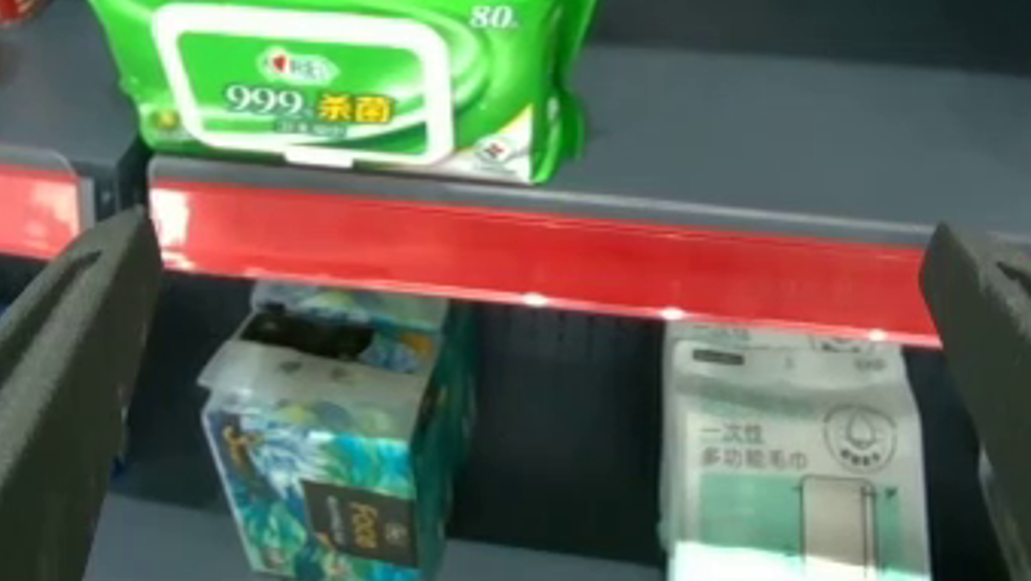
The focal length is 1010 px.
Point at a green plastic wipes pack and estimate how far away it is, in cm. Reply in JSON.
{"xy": [342, 31], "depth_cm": 36.1}
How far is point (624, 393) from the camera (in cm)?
84.3
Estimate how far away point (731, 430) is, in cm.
69.8
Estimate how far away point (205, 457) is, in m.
0.772
